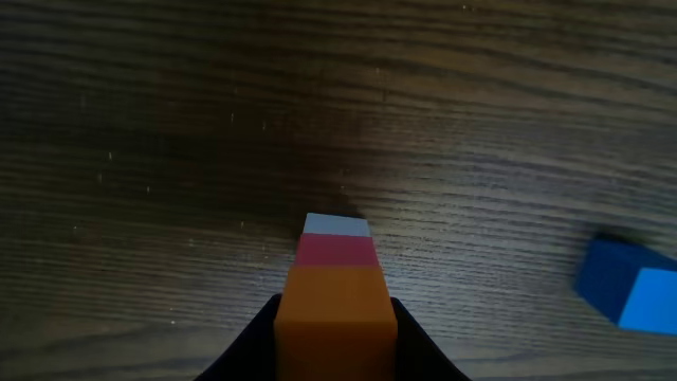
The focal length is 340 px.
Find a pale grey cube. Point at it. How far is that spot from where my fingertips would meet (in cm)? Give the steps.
Where the fingertips would meet: pixel (331, 318), depth: about 9.6 cm
Pale grey cube: pixel (339, 224), depth: about 13.7 cm
Forward = object depth - fingertip depth = 13.7 - 9.6 = 4.1 cm
Right of the fingertips: about 0.3 cm
Down from the fingertips: about -2.2 cm
Straight-line distance = sqrt(forward^2 + right^2 + down^2) = sqrt(4.1^2 + 0.3^2 + (-2.2)^2) = 4.7 cm
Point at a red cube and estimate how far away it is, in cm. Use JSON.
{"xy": [337, 251], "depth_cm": 10.6}
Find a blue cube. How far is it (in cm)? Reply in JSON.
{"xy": [629, 296], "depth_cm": 12.9}
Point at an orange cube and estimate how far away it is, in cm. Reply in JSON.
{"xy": [335, 307], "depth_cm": 7.7}
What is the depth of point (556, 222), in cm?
14.9
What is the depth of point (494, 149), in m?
0.14
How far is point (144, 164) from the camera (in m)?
0.14
